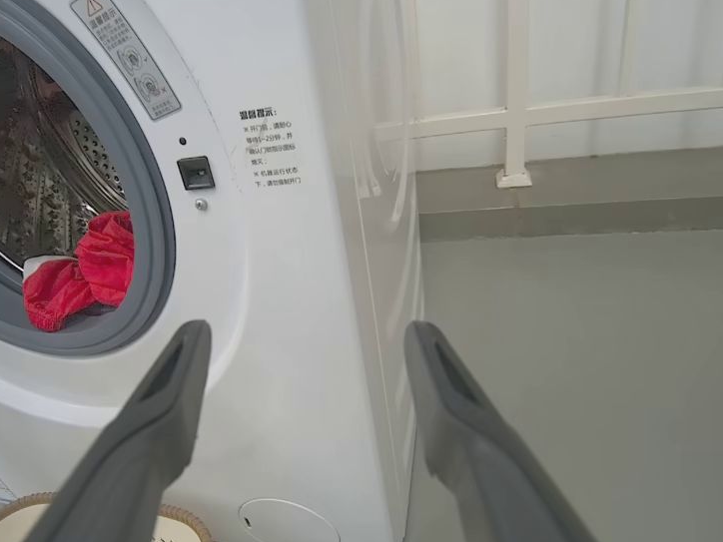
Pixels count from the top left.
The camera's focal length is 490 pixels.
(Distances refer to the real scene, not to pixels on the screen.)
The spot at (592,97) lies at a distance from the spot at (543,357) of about 0.58 m.
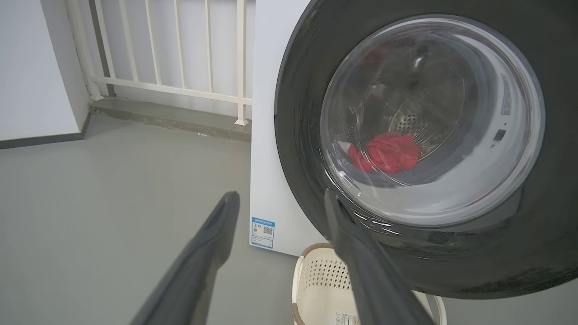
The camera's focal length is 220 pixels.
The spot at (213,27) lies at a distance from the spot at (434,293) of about 1.36 m.
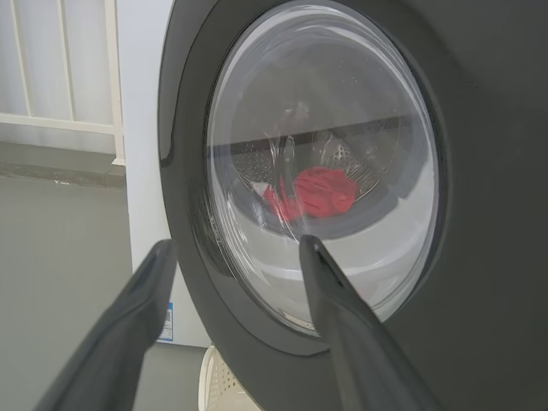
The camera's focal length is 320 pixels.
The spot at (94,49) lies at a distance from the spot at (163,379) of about 1.10 m.
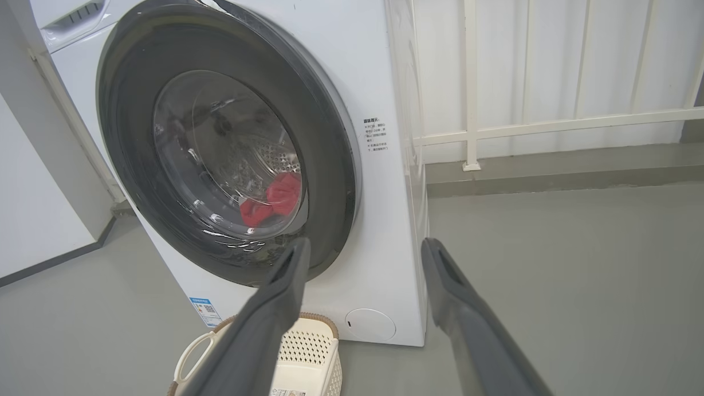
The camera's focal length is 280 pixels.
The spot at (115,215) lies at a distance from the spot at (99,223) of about 0.18 m.
